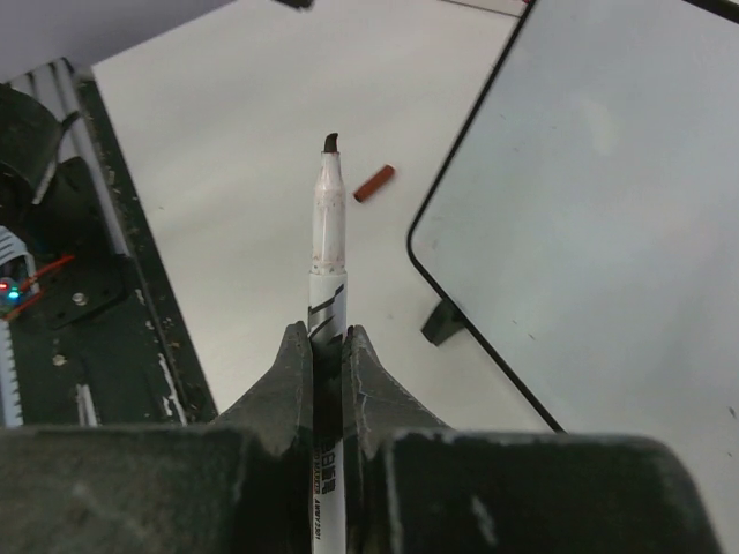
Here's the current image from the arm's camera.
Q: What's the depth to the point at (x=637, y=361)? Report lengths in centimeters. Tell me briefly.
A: Depth: 25.6 cm.
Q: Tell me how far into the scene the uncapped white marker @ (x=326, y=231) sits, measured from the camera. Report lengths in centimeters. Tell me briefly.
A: It's roughly 12.0 cm from the lens.
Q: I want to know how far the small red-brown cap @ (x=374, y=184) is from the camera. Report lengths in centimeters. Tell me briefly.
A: It's roughly 43.4 cm from the lens.
